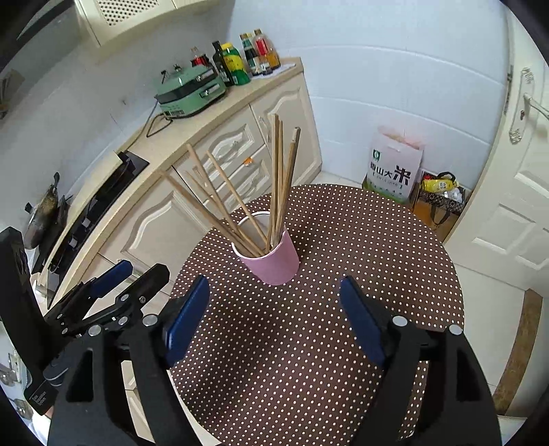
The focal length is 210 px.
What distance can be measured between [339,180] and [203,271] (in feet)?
3.818

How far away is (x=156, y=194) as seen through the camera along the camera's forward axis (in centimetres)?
62.3

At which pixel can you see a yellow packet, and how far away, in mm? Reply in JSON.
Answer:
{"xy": [440, 185], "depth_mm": 766}

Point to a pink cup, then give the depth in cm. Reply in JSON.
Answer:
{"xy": [272, 261], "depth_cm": 28.4}

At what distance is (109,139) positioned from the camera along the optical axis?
785 mm

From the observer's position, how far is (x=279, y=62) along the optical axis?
86.8 cm

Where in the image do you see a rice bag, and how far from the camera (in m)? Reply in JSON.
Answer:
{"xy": [395, 168], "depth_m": 0.811}

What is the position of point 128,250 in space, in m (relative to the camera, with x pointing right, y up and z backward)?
(-0.505, -0.094, -0.604)

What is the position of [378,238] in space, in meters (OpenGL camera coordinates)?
(0.185, -0.026, -0.345)

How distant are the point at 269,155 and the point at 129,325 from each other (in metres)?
0.959

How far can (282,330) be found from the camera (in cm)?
30.4

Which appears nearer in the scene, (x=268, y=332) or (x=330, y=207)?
(x=268, y=332)

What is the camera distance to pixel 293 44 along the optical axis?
2.456ft

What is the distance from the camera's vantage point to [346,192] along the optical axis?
42.1 cm

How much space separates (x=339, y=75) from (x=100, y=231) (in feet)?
3.745

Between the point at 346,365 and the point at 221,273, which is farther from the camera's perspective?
the point at 221,273

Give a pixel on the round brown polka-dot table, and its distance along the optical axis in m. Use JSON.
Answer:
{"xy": [308, 343], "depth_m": 0.281}

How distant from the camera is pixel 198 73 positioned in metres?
0.639

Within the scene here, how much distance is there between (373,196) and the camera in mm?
394

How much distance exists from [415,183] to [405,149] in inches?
9.23
